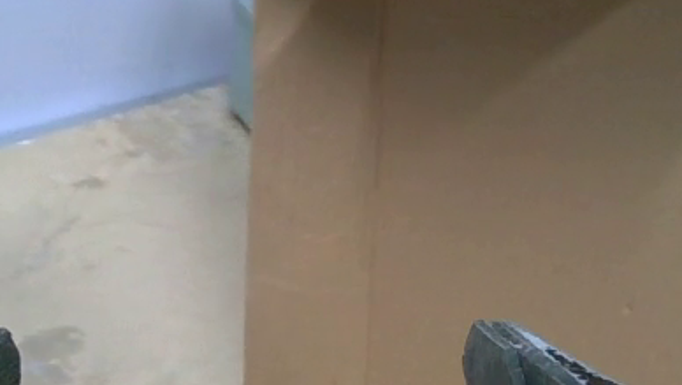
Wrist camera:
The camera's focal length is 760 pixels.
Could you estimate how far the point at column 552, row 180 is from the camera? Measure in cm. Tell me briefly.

30.3 centimetres or so.

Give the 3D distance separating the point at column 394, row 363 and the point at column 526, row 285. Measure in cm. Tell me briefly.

roughly 7.2 centimetres

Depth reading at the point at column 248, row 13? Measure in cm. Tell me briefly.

Maybe 61.2 centimetres.

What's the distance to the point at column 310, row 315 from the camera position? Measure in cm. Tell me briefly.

It's about 35.0 centimetres away.

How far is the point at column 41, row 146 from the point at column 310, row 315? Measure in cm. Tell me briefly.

Around 31.3 centimetres.

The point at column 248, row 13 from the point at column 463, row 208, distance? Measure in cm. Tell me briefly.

approx 35.3 centimetres

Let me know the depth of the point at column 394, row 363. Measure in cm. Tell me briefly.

The point at column 394, row 363 sits about 34.5 centimetres away.

